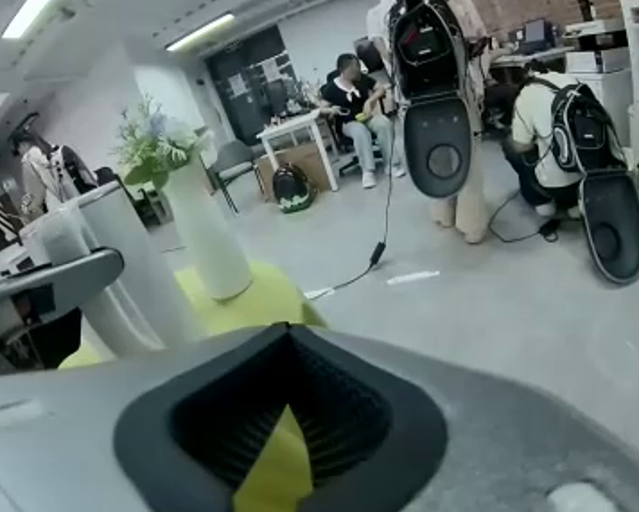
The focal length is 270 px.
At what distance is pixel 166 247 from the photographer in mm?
2669

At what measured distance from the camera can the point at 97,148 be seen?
3.302 m

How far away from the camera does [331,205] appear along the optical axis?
7.535ft

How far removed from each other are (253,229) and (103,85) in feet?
11.398

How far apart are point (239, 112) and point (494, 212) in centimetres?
429.2

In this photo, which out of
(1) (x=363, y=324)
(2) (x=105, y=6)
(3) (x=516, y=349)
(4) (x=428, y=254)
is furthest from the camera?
(2) (x=105, y=6)

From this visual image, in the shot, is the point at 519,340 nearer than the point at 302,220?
Yes

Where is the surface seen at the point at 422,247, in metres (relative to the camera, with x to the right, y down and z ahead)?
(0.565, -0.038, 1.471)

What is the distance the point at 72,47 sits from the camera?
6.649ft

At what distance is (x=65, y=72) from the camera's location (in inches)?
97.92

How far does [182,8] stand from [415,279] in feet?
14.406

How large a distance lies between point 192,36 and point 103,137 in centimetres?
214.5

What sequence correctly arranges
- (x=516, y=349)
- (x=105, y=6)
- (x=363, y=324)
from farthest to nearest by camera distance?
(x=105, y=6), (x=363, y=324), (x=516, y=349)

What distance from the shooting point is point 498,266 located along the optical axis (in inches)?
45.50

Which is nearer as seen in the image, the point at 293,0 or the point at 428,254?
the point at 428,254

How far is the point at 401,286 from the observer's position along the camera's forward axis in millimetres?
1301

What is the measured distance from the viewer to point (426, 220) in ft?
5.460

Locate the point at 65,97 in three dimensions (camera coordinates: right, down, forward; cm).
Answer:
(-419.6, -241.4, 284.7)

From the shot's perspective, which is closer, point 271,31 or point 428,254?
point 428,254

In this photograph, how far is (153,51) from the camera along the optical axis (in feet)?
9.955

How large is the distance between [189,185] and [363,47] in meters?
5.018

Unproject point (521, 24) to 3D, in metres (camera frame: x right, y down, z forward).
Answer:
(2.253, -2.279, 1.893)

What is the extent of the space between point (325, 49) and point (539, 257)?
4.614 m
